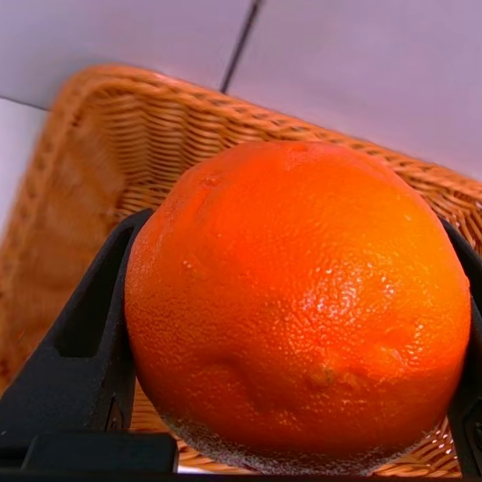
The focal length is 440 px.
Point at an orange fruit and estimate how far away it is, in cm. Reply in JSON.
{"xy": [300, 298], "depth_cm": 6.8}
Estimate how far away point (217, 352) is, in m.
0.07
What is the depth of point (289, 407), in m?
0.07
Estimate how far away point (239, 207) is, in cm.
7.5
